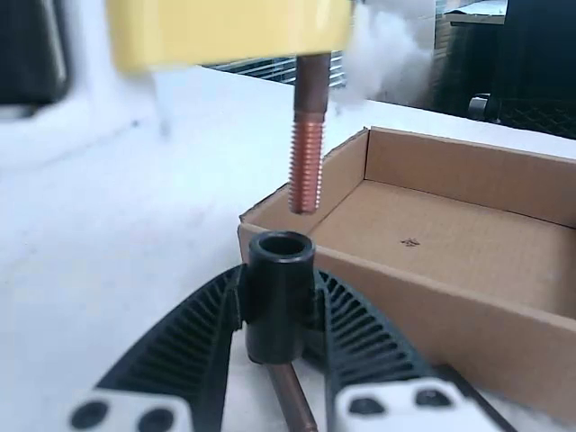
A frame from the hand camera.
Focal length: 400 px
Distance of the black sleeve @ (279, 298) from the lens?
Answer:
About 11.7cm
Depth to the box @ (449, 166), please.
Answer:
About 27.3cm
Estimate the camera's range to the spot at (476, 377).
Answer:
About 15.7cm
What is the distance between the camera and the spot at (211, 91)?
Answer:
About 46.8cm
